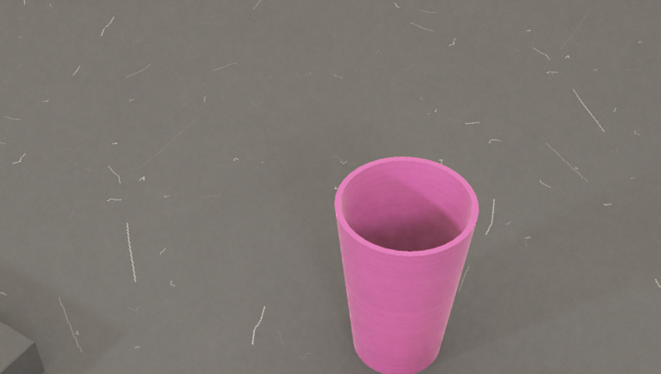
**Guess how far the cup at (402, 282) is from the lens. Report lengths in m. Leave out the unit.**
0.463

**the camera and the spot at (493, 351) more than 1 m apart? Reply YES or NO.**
NO.

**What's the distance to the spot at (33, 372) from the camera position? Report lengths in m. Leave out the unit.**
0.523

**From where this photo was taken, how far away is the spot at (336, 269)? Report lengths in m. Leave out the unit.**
0.588

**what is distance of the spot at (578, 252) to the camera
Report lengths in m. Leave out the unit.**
0.598

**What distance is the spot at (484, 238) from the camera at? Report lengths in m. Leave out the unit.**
0.607

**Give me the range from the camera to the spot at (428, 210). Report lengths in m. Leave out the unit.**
0.513

